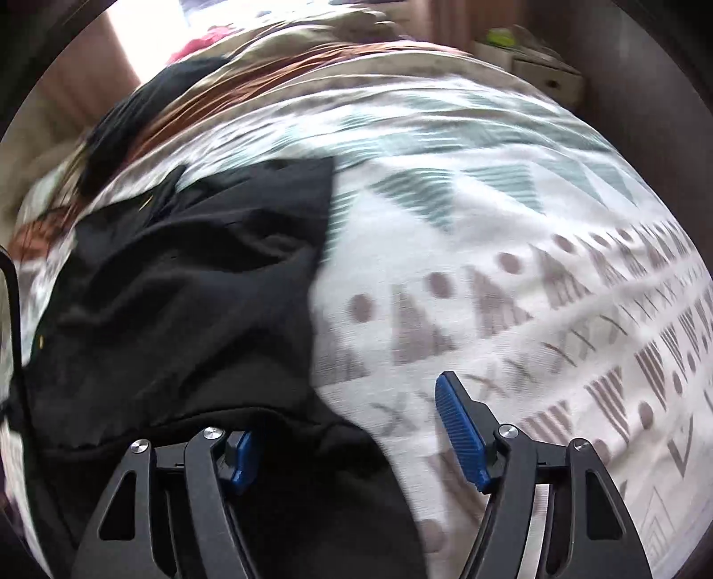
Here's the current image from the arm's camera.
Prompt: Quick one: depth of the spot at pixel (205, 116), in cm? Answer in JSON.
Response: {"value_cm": 41.3}

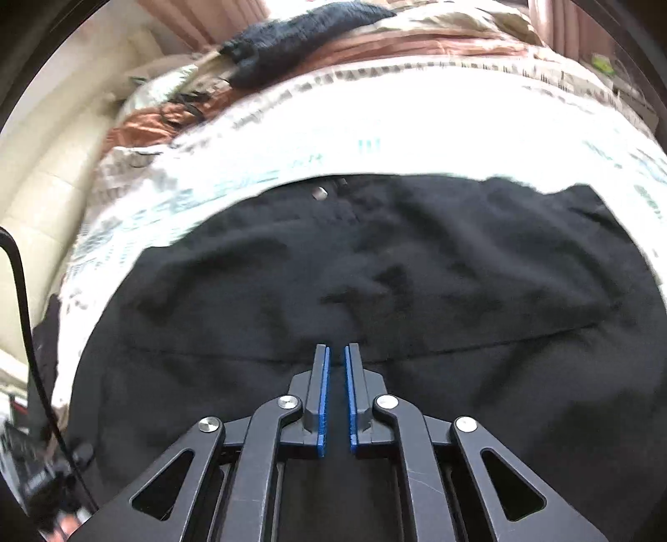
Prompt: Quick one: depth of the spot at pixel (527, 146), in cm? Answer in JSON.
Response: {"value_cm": 19.5}

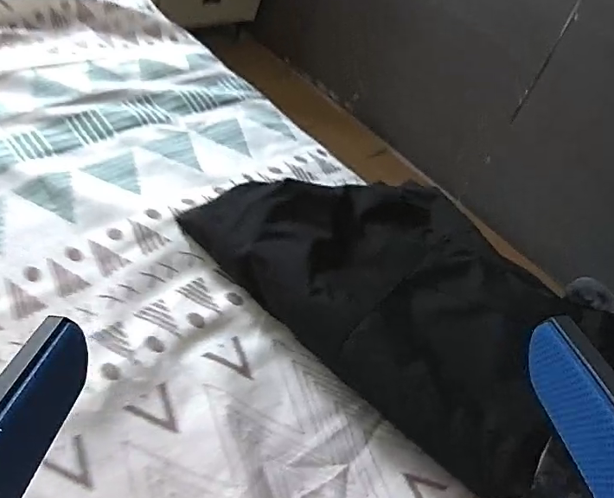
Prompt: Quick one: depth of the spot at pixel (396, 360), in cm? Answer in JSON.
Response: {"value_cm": 44.2}

